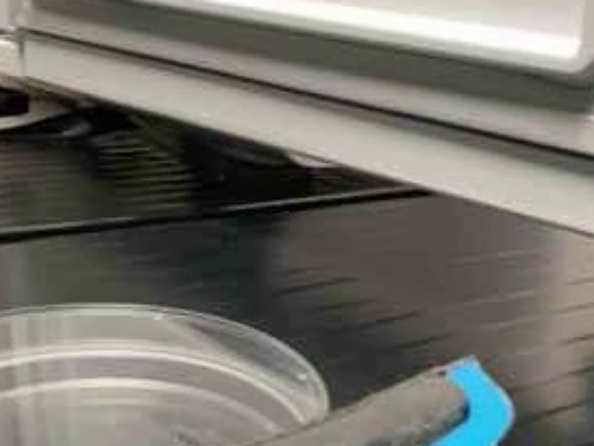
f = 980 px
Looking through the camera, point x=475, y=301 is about 30 centimetres away.
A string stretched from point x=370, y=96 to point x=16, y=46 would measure 22 centimetres.
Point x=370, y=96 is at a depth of 28 centimetres.
